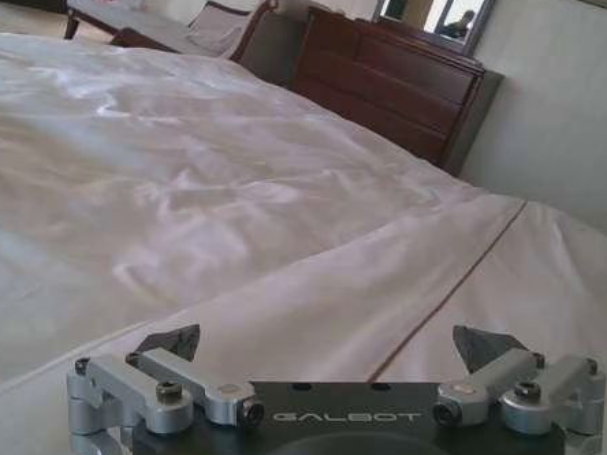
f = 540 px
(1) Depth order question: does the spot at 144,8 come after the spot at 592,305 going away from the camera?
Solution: yep
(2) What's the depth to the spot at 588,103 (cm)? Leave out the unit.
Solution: 303
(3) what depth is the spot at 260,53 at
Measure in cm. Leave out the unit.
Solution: 340
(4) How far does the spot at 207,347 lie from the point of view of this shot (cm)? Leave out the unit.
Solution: 43
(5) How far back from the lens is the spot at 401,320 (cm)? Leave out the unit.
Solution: 54
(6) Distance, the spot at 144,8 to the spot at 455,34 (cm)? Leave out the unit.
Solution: 247
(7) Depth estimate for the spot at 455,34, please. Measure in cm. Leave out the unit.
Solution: 330
